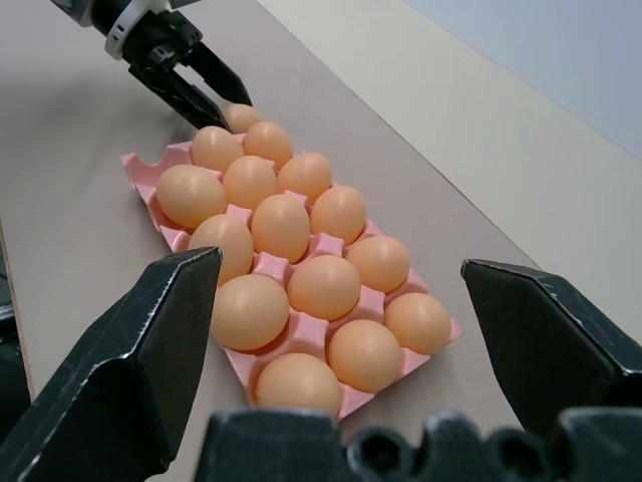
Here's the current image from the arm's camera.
Q1. What's the distance to the point at (420, 157) from the camera position (centimeters)?
A1. About 44.8 cm

Q2. please estimate depth for the point at (181, 202)
I need it in centimeters.
A2. About 24.6 cm

Q3. I want to know how far the point at (418, 349) is from the camera. I need it in centimeters.
A3. About 23.2 cm

Q4. Tell me the distance from the viewpoint to the point at (176, 402). I need it in centimeters.
A4. About 7.0 cm

Q5. Given 50 cm, is the point at (407, 384) nearer the camera than that? (yes/no)
A5. Yes

Q6. distance camera the point at (265, 145)
I need it in centimeters.
A6. About 31.9 cm

Q7. I'm checking: the point at (317, 175) further than 57 cm from the camera? (yes/no)
A7. No

Q8. Give an estimate of the distance between the point at (407, 384) and the point at (176, 402). I need it in centimeters.
A8. About 20.7 cm

